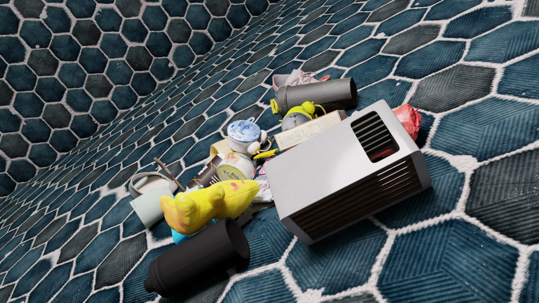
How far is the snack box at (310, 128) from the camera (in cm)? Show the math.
Opposite edges: (276, 144), (346, 116)
True size parallel to the image plane: about 16.6 cm
Size in pixels = sqrt((346 - 276)^2 + (144 - 116)^2) = 75 px
Focal length: about 390 px
Depth = focal length * true size / size in pixels = 390 * 16.6 / 75 = 86.3 cm
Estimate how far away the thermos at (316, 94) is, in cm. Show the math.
Opposite edges: (270, 103), (357, 92)
True size parallel to the image plane: about 22.7 cm
Size in pixels = sqrt((357 - 270)^2 + (103 - 92)^2) = 88 px
Depth = focal length * true size / size in pixels = 390 * 22.7 / 88 = 100.6 cm
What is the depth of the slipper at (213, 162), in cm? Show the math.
Opposite edges: (225, 136), (190, 191)
True size parallel to the image plane: about 18.0 cm
Size in pixels = sqrt((225 - 190)^2 + (191 - 136)^2) = 65 px
Depth = focal length * true size / size in pixels = 390 * 18.0 / 65 = 108.0 cm
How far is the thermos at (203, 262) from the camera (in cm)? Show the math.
Opposite edges: (143, 285), (244, 234)
True size parallel to the image plane: about 21.5 cm
Size in pixels = sqrt((244 - 143)^2 + (285 - 234)^2) = 113 px
Depth = focal length * true size / size in pixels = 390 * 21.5 / 113 = 74.2 cm
